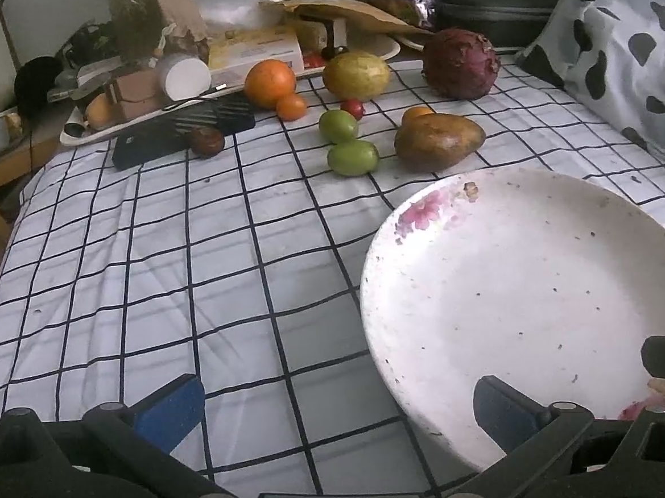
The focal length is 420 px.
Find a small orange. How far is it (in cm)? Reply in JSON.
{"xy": [272, 79], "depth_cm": 36.4}
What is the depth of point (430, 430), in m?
0.147
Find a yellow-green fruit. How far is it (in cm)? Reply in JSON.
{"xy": [354, 158], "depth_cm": 29.6}
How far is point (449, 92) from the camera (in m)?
0.372
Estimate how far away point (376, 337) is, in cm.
18.0
